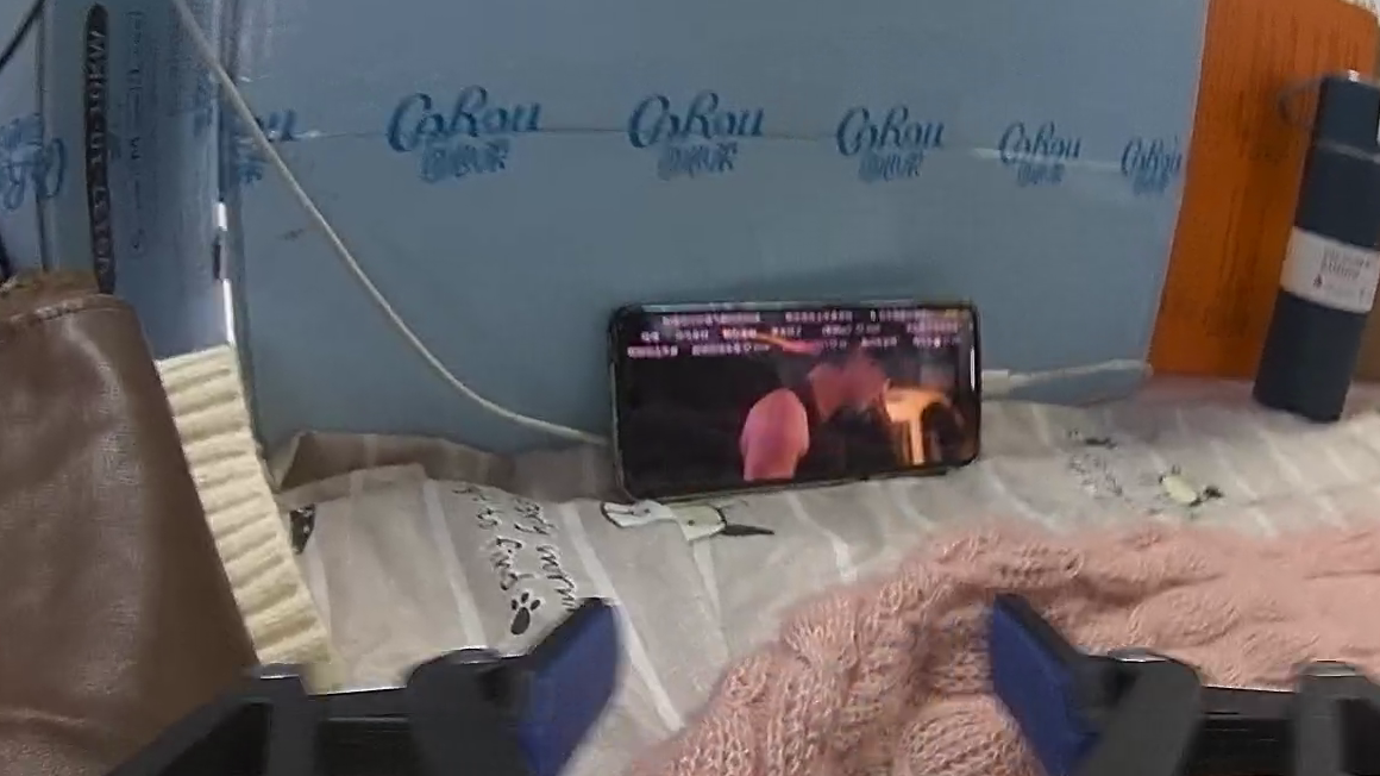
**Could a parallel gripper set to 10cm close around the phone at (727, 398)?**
Yes

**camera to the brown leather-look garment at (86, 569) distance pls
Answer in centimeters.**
Roughly 14.6cm.

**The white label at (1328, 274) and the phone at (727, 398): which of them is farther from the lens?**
The white label sits farther back.

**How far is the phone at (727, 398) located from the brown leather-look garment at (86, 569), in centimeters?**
I get 24.1cm.

